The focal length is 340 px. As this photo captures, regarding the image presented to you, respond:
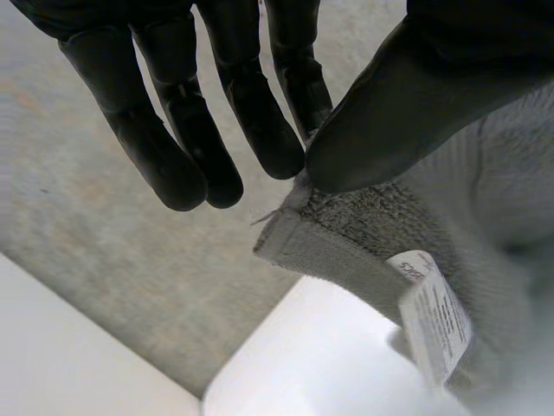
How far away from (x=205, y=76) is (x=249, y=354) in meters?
0.537

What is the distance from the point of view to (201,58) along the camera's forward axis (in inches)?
25.36

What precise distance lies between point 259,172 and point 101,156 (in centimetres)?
29.1

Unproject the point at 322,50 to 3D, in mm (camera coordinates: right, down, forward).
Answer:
(93, -334, 706)

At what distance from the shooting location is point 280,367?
1.740 ft

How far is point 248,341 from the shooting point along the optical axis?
691 mm

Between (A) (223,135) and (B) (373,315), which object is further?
(A) (223,135)

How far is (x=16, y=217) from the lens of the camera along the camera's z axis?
578mm

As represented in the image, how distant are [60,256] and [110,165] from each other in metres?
0.186

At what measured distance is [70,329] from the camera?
1.820 ft

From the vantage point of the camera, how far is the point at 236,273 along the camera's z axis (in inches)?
27.10

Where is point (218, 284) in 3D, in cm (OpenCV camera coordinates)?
(-11.9, 14.8, 68.0)

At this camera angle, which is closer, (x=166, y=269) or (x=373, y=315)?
(x=373, y=315)

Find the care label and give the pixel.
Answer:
(433, 316)

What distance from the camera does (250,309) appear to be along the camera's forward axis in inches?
27.56

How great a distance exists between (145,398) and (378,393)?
1.279ft

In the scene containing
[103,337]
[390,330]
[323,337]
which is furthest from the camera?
[103,337]

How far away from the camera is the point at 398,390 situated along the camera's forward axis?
0.341 m
